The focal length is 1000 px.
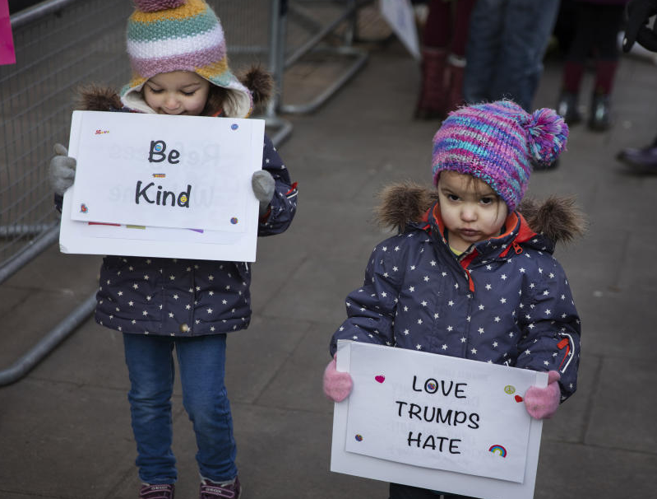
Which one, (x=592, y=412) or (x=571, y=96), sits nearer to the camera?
(x=592, y=412)

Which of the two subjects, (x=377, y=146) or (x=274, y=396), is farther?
(x=377, y=146)

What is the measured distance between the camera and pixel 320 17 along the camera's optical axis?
342 inches

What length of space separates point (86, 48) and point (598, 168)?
11.2 feet

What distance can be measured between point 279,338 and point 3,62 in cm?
161

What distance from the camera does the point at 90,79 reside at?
4692 mm

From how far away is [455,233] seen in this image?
2510 millimetres

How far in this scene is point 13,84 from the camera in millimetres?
4021

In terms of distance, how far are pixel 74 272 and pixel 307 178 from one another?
1781mm

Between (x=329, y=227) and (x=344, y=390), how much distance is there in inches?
119

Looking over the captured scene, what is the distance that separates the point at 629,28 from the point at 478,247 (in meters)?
1.13

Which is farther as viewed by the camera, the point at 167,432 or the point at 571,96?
the point at 571,96

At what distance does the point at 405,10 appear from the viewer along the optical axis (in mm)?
7043

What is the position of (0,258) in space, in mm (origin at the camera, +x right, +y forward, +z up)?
(-1390, 4256, -40)

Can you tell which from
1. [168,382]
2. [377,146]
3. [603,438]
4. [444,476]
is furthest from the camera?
[377,146]

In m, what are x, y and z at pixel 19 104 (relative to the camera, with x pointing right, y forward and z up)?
(-1.28, 4.14, 0.60)

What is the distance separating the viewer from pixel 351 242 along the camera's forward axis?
5.20 m

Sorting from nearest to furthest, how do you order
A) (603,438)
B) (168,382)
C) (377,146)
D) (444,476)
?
(444,476) < (168,382) < (603,438) < (377,146)

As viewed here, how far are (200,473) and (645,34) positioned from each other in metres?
1.94

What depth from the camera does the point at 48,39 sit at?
4.11 metres

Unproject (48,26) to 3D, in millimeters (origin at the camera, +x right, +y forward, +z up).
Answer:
(-1129, 4055, 898)

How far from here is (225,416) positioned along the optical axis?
2.89 metres

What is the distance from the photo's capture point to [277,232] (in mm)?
2809
